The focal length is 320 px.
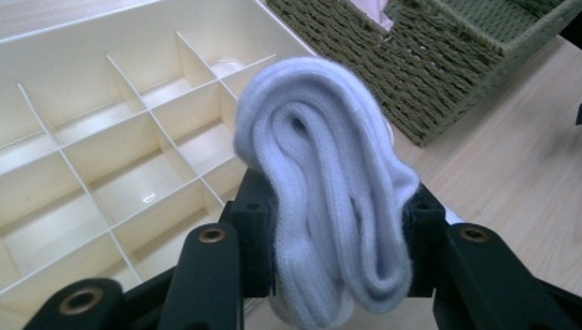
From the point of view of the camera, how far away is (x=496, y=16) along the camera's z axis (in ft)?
1.529

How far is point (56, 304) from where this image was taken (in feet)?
0.177

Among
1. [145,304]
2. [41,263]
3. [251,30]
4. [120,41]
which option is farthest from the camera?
[251,30]

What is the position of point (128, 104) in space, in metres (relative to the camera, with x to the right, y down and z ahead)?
(-0.135, -0.050, 0.265)

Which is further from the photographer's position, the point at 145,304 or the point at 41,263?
the point at 41,263

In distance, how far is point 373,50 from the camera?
29.9cm

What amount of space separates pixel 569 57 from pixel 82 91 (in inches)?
24.04

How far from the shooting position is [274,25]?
25.2cm

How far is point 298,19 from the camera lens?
35.5cm

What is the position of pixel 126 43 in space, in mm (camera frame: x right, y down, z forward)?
(-125, -93, 241)

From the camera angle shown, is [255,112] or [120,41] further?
[120,41]

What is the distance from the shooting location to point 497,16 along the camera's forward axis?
18.40 inches

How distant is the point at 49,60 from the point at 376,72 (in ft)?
0.864

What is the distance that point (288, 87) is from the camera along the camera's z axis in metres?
0.081

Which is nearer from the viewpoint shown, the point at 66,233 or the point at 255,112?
the point at 255,112

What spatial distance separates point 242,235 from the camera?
76 mm

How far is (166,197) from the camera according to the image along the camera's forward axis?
0.190 m

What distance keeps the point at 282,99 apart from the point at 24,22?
35.2 centimetres

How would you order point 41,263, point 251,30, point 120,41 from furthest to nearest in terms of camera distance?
1. point 251,30
2. point 120,41
3. point 41,263

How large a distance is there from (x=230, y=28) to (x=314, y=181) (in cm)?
24.8

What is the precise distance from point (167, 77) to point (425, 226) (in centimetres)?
27.3

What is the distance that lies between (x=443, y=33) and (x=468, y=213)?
6.23 inches

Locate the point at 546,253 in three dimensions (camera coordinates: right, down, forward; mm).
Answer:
(228, 79, 279)
